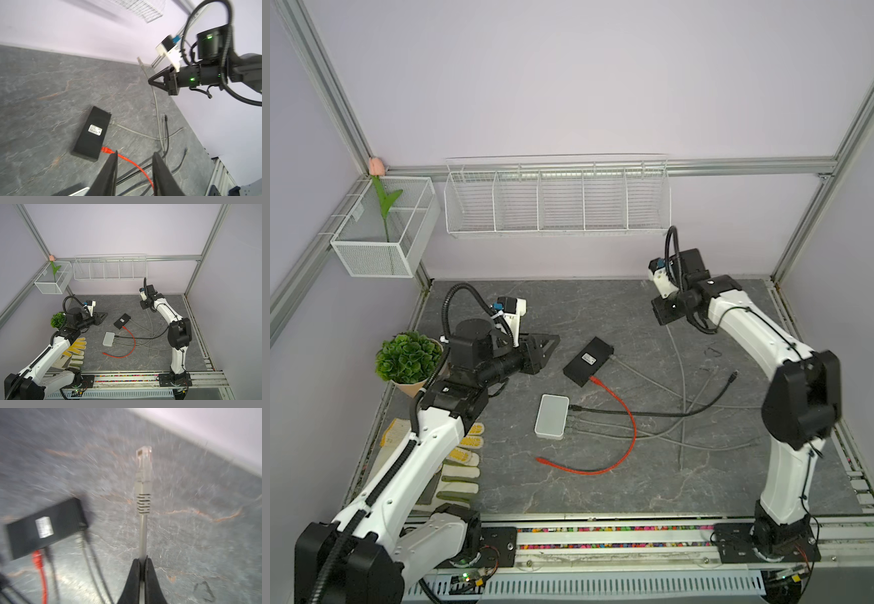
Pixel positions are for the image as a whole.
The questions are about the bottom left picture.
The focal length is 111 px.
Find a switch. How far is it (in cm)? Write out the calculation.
Pixel: (44, 528)
Edge pixels: (39, 511), (52, 543)
Apparent span = √((52 - 39)² + (543 - 511)²) = 35 px
Physical span ≈ 6.9 cm
Distance from the camera = focal length · physical span / apparent span = 111 · 6.9 / 35 = 21.9 cm
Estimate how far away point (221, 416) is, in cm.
23.8
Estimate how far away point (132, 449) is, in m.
0.289
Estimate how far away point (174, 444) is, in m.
0.297
